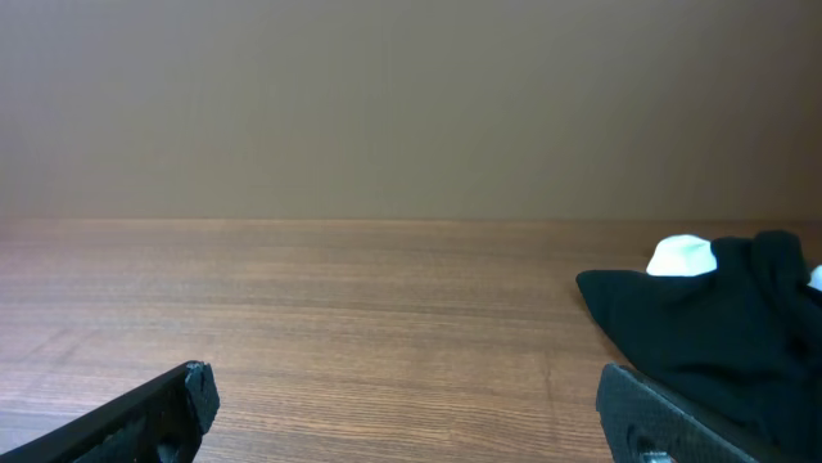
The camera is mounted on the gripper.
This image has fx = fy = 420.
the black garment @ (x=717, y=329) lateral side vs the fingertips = right
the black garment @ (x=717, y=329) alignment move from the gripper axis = right: 266 mm, then down: 154 mm
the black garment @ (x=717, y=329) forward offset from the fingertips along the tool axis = 218 mm
